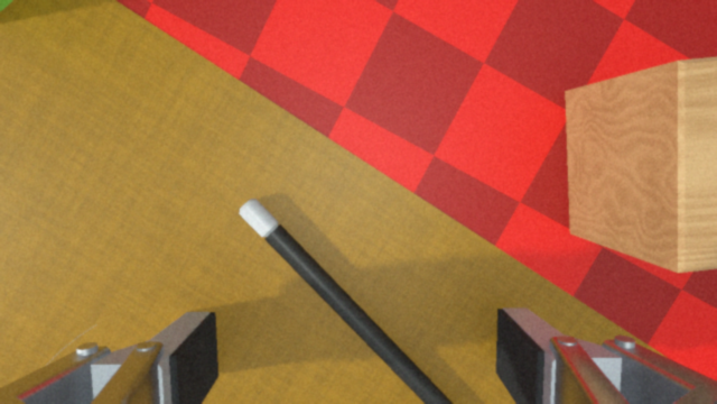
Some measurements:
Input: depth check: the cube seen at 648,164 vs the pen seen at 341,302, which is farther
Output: Farther: the pen
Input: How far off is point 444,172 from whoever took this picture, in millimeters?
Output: Somewhere near 135 mm.
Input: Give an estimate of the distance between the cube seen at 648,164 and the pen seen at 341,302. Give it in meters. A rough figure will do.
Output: About 0.09 m apart.
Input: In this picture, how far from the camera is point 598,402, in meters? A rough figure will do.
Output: Estimated at 0.08 m.
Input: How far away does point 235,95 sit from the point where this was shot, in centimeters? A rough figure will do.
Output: It's about 13 cm away.
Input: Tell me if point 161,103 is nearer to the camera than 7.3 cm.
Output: No.
